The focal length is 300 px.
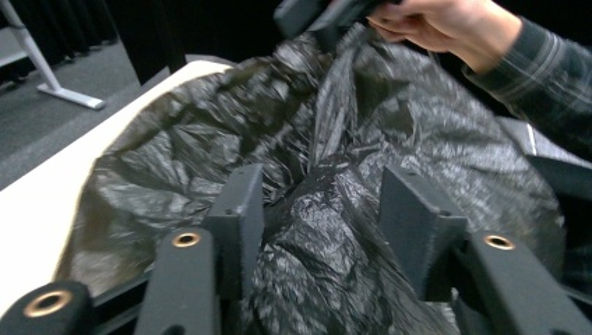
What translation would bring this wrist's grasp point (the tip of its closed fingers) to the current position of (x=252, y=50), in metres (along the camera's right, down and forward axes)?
(-0.242, -0.623, 1.479)

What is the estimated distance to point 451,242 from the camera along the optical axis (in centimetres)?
7.3

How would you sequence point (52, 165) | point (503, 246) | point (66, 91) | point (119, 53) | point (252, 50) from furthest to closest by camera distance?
point (119, 53), point (66, 91), point (252, 50), point (52, 165), point (503, 246)

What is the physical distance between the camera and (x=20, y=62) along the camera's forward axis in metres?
1.92

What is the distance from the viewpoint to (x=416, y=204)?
82 mm

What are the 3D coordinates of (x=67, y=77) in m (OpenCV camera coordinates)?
(-1.517, -0.600, 1.996)

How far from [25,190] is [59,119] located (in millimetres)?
1599

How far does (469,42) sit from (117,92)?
6.722 ft

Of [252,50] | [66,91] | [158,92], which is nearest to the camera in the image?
[158,92]

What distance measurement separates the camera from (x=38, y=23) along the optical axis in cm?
194.3

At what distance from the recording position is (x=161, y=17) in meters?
1.51

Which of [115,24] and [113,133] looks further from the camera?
[115,24]

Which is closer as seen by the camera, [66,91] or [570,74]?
[570,74]

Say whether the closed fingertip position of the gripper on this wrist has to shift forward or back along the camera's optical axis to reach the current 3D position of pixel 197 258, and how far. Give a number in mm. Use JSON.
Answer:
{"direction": "back", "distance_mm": 53}

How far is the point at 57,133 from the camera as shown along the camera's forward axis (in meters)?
1.57

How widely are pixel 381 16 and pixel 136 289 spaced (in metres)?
0.26

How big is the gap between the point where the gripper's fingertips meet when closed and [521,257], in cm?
6.5

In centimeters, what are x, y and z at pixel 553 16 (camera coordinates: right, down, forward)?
(80.6, -47.5, 94.3)

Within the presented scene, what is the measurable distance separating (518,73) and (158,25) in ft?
5.41

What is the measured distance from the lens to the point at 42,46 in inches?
79.00

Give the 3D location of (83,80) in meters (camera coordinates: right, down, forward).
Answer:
(-1.401, -0.576, 1.976)

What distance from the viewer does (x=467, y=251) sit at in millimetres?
70

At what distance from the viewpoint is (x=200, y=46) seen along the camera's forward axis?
5.606ft

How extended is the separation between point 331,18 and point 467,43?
171 millimetres

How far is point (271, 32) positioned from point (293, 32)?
1345 mm

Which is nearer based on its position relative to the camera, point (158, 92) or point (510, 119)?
point (158, 92)

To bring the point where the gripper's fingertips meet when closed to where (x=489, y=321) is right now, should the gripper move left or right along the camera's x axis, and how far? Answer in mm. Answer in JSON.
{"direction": "right", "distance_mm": 27}
